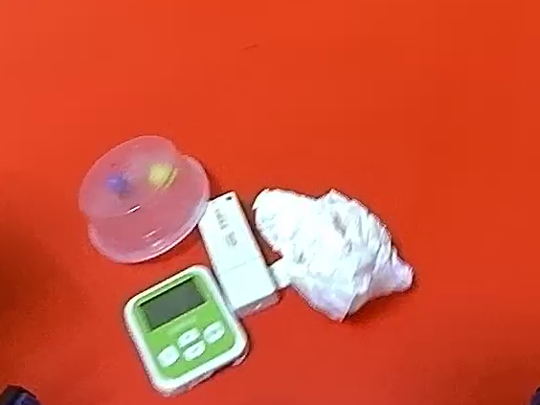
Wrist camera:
**Question:** width of the green gadget (cm)? Digits only.
**Answer:** 4.0

**Question:** How far apart are the green gadget near x=183, y=326 and the white tissue near x=337, y=252 in real space, point to point (cm)? Digits only.
**Answer:** 6.9

